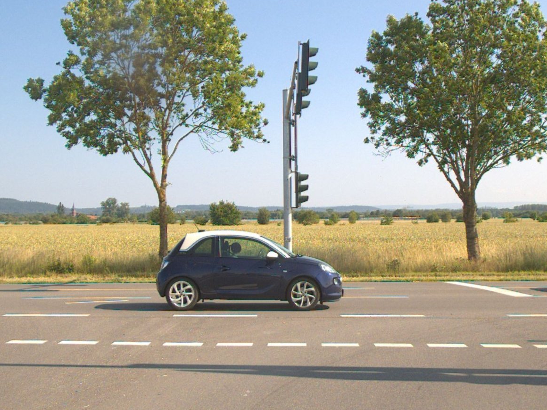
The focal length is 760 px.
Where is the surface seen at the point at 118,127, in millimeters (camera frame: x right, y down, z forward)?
(-7427, -3531, 36594)

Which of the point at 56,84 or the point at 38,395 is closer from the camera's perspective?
the point at 38,395

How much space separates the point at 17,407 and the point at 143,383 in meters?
1.35

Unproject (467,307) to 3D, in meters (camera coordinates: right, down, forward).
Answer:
(3.82, 1.92, 14.91)

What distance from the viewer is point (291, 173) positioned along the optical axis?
84.9 ft

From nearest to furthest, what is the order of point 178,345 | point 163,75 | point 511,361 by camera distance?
point 511,361 < point 178,345 < point 163,75

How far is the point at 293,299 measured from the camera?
1469 cm

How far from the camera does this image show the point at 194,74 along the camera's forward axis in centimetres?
3193

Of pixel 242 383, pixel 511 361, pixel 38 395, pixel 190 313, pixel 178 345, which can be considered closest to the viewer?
pixel 38 395

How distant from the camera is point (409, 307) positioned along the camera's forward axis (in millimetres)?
14828

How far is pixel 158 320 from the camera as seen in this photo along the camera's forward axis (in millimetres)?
12680

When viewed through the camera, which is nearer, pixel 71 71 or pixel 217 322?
pixel 217 322

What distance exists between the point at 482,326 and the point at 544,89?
21735mm

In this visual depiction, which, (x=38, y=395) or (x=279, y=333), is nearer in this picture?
(x=38, y=395)

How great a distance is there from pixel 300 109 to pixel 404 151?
675 inches

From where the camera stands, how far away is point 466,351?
30.4 feet

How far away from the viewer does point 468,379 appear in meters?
7.66

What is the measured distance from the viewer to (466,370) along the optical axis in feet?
26.3

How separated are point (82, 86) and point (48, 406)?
2890 cm

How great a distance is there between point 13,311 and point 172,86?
76.0ft

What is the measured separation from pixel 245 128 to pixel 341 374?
27476 millimetres

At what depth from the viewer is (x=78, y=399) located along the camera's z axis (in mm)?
6737

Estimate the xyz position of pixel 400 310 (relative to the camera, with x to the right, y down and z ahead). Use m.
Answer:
(2.40, 1.91, 14.35)
